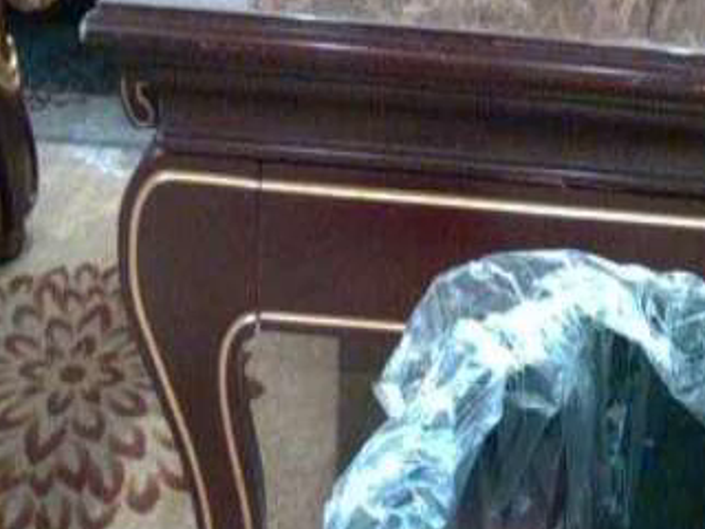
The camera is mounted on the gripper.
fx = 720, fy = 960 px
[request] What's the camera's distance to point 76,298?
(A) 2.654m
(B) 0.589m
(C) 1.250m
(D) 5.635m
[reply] (C)
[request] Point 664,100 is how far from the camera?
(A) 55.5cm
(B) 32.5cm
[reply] (A)
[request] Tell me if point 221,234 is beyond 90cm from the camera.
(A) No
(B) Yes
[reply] (A)
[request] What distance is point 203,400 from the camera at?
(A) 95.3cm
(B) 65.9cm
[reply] (B)
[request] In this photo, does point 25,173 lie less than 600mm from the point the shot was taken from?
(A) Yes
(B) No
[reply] (B)
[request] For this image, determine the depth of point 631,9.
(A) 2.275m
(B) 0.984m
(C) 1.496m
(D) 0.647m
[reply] (D)
